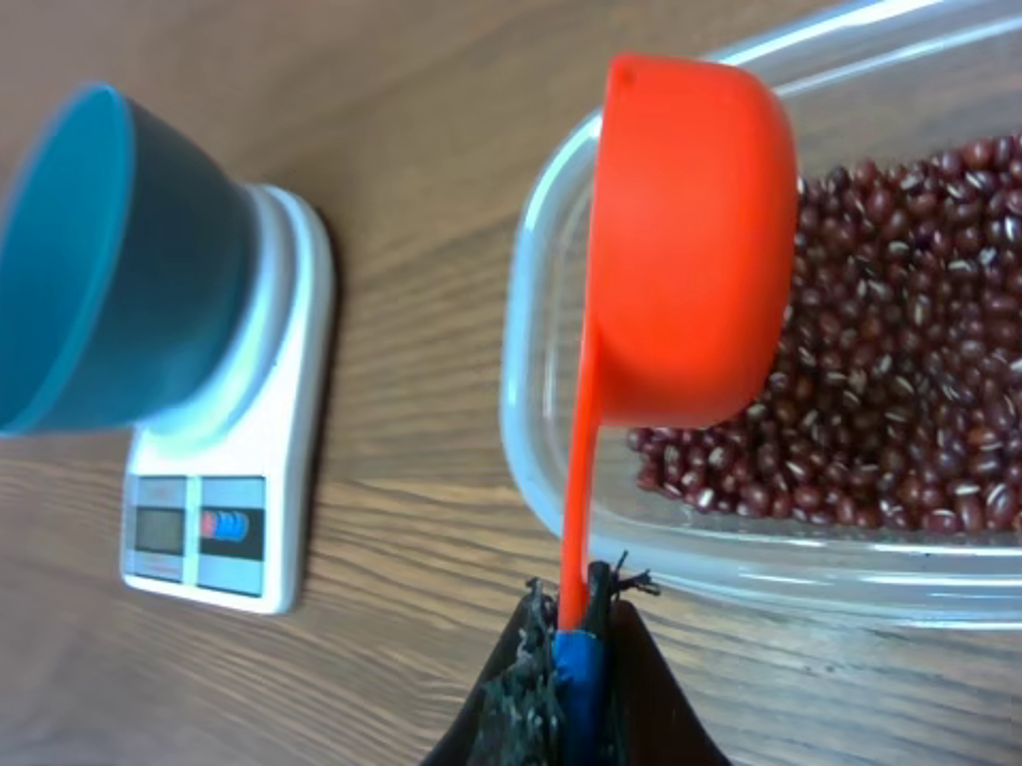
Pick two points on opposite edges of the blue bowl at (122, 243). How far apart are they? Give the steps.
True size ~ 14.0 cm
Opposite edges: (92, 429), (146, 110)
Size in the image = sqrt((146 - 92)**2 + (429 - 110)**2) = 324 px
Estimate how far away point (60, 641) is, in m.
0.451
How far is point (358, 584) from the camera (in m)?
0.298
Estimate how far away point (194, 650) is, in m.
0.359
